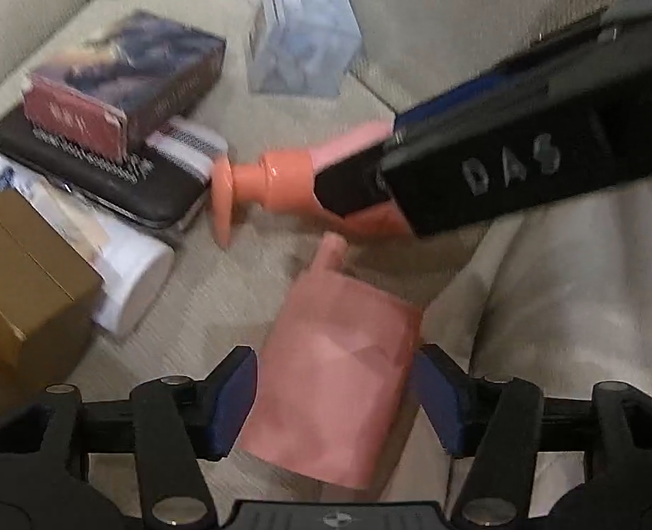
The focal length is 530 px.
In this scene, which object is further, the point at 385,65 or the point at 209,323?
the point at 385,65

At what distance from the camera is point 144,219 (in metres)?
0.206

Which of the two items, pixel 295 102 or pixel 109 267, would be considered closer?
pixel 109 267

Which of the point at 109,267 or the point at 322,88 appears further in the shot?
the point at 322,88

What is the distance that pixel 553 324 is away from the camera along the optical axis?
0.148 m

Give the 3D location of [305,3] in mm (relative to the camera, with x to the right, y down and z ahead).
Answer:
(-11, -132, 242)

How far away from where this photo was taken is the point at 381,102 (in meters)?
0.299

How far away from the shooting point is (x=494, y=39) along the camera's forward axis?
9.57 inches

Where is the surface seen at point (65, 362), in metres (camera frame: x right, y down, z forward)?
(-0.108, 0.042, 0.196)

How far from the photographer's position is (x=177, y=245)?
23.8 cm

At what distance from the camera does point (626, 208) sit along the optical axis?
15.0 cm

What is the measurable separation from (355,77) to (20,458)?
11.12 inches

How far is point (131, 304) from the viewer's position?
0.205 meters

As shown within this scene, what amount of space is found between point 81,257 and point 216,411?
0.371ft

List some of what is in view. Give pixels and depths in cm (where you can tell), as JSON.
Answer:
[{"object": "vase", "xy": [262, 178], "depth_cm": 21.8}, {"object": "pink cup", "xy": [334, 382]}]

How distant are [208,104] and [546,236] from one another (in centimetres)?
18.3

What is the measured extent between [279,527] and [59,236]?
0.164 m

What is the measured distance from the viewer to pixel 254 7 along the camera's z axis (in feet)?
0.986
